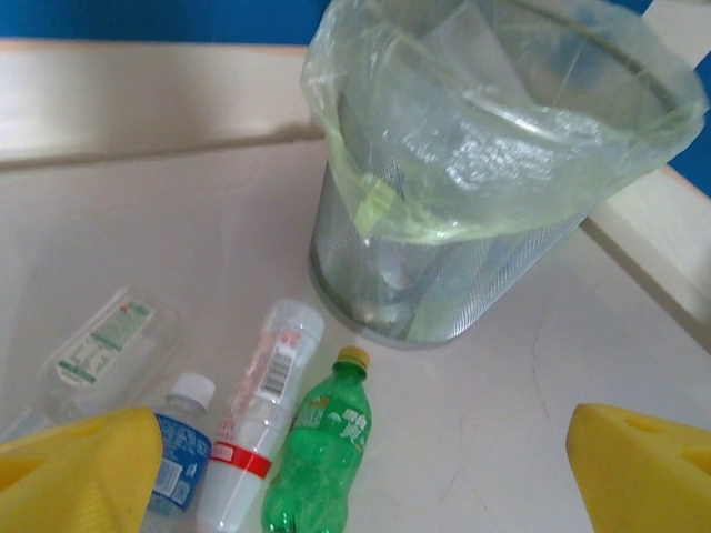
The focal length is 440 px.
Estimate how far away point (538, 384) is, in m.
0.480
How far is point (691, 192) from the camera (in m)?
0.634
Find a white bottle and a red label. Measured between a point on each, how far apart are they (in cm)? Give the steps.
White bottle: at (260, 410), depth ≈ 32.9 cm
Red label: at (258, 465), depth ≈ 31.2 cm
Gap across the image ≈ 3.4 cm
Depth gap = 32.9 - 31.2 = 1.7 cm
Straight-line distance = sqrt(gap across the image^2 + depth gap^2) = sqrt(3.4^2 + 1.7^2) = 3.8 cm
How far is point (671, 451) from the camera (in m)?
0.069
